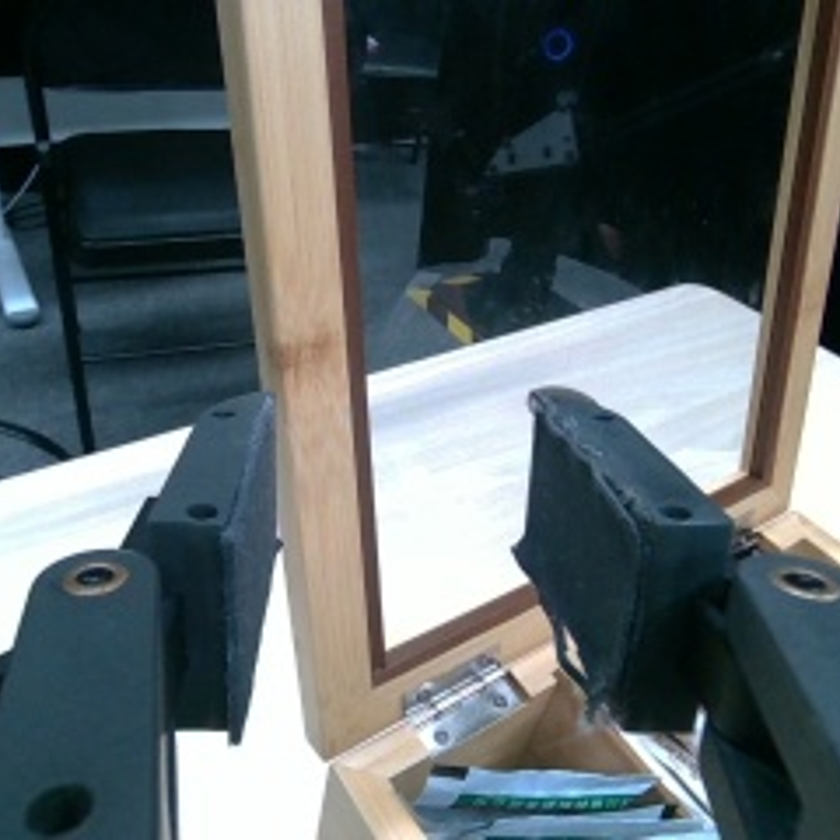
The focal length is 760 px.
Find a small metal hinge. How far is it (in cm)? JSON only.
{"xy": [460, 705], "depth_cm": 23.2}
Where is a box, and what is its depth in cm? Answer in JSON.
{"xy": [365, 670], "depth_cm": 21.4}
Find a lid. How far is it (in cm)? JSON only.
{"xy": [659, 344], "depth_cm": 25.7}
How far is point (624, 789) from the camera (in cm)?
21.1
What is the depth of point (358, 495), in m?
0.197
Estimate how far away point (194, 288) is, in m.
1.806
